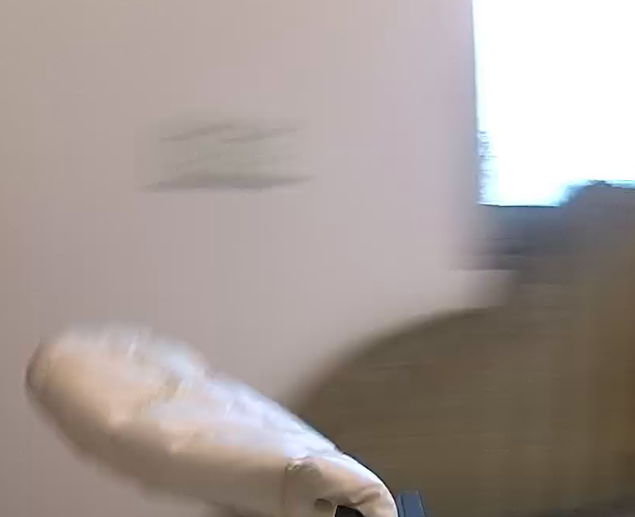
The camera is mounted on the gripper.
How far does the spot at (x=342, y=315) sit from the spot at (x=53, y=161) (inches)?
18.0 inches
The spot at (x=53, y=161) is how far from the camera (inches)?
29.4 inches
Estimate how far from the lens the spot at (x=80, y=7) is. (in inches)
30.5 inches
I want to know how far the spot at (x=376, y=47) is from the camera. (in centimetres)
87.9 centimetres
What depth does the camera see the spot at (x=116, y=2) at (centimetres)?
78.7 centimetres
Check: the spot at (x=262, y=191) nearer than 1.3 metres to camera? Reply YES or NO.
YES
